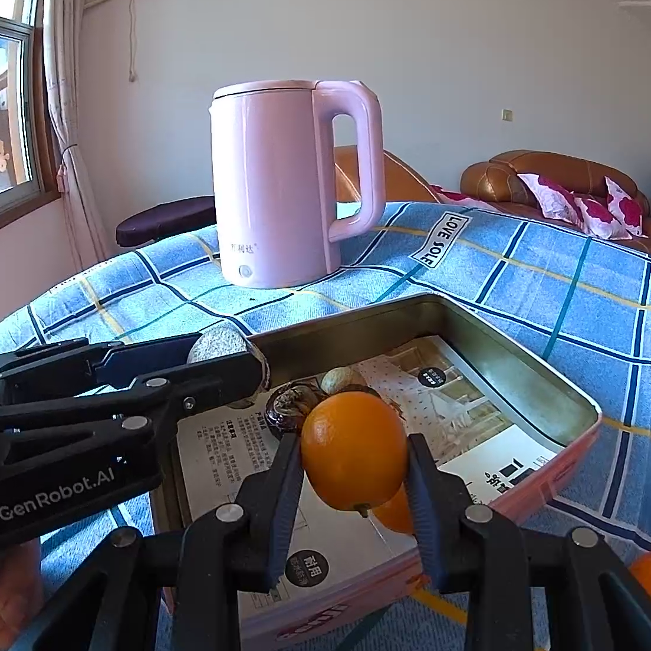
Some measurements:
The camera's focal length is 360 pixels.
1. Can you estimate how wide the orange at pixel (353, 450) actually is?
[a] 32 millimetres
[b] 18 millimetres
[a] 32 millimetres
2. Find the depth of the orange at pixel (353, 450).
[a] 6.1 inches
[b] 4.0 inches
[b] 4.0 inches
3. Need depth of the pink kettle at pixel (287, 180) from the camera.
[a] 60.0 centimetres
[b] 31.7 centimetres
[b] 31.7 centimetres
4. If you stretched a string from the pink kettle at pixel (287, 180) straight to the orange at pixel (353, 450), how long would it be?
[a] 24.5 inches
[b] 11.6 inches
[b] 11.6 inches
